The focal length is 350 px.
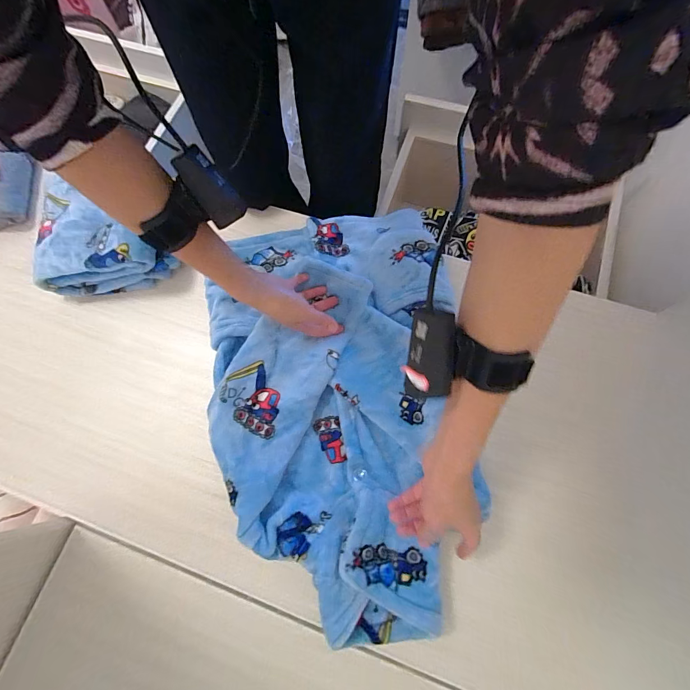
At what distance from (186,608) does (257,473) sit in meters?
0.257

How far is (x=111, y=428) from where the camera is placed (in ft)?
1.671

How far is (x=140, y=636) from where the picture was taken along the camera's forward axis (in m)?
0.467

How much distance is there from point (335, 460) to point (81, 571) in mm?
367

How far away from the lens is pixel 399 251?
0.541 m

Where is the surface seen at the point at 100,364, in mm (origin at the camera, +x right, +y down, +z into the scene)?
(-380, 30, 547)

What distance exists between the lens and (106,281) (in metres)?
0.530

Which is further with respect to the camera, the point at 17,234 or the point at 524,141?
the point at 17,234

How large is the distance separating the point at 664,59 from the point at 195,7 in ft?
1.450

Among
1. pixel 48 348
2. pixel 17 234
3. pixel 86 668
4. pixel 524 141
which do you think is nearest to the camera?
pixel 524 141

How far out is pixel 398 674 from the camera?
477mm

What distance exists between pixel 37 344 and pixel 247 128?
46.2 centimetres

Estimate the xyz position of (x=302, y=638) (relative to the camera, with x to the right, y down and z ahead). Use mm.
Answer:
(-62, 425, 508)

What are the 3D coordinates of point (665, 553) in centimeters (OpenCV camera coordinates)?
(33.3, 21.8, 36.6)

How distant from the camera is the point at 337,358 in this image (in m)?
0.483

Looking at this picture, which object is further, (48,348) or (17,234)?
(17,234)

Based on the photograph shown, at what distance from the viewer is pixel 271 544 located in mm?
421

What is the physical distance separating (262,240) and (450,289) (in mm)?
306

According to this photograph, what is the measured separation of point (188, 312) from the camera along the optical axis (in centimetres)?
55.8

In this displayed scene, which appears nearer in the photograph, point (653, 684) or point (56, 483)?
point (653, 684)

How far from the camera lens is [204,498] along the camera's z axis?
475 mm

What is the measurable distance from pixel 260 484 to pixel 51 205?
520 millimetres

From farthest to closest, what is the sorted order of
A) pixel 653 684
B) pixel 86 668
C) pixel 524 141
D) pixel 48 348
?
1. pixel 48 348
2. pixel 86 668
3. pixel 653 684
4. pixel 524 141
